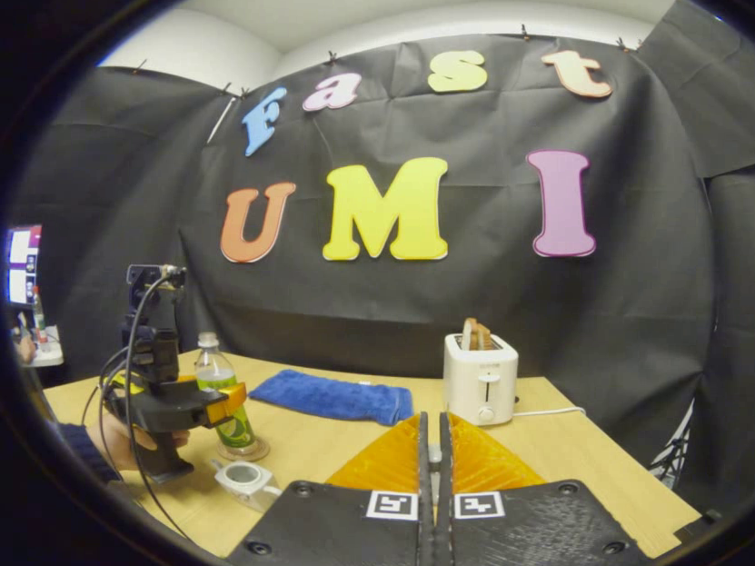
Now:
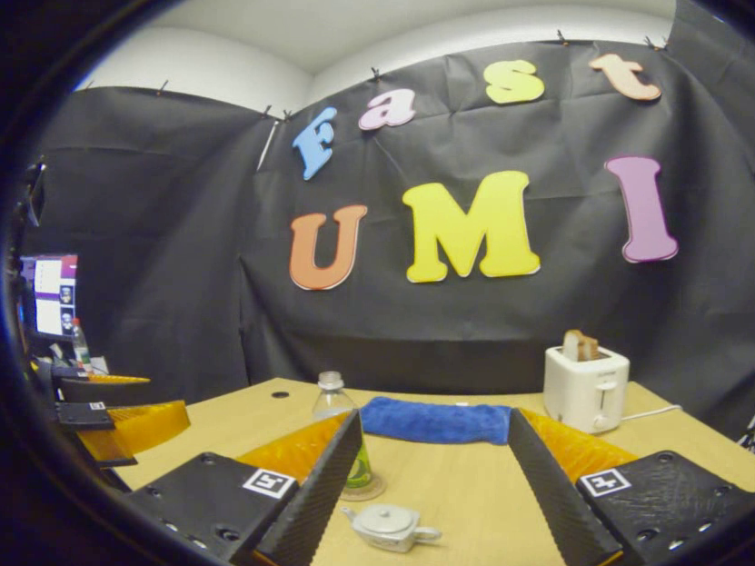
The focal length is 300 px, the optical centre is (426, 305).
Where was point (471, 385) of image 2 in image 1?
[377, 366]
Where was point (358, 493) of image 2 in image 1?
[243, 454]
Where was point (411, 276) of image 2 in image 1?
[326, 254]
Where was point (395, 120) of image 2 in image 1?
[336, 103]
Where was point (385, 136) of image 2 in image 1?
[324, 118]
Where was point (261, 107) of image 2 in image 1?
[221, 84]
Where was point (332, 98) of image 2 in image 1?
[286, 79]
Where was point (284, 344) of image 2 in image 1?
[212, 315]
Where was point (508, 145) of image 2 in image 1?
[436, 133]
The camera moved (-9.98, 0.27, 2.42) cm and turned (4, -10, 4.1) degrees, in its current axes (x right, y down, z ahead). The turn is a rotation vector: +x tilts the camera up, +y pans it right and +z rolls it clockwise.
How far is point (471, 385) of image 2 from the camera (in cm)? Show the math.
Match in image 1: (377, 366)
Lens distortion: too large to triangulate
Estimated depth ≈ 72.8 cm
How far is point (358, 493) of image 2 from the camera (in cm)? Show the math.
Match in image 1: (243, 454)
Lens distortion: too large to triangulate
Estimated depth ≈ 33.0 cm
